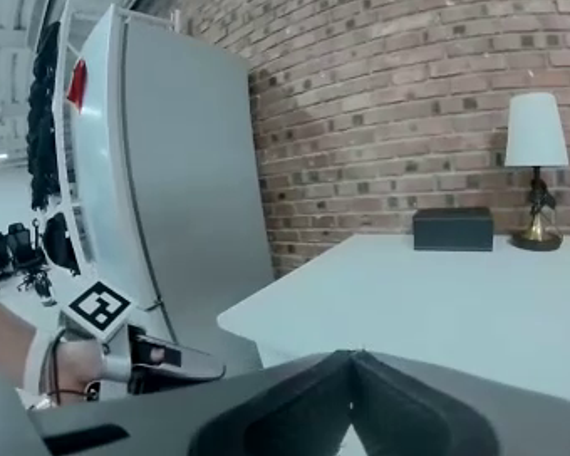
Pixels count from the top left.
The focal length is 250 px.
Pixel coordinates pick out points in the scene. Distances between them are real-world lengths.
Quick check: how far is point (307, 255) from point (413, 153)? 575 millimetres.
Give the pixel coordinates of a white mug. No white mug in view.
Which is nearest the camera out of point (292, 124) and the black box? The black box.
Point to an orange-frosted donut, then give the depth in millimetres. No orange-frosted donut in view.
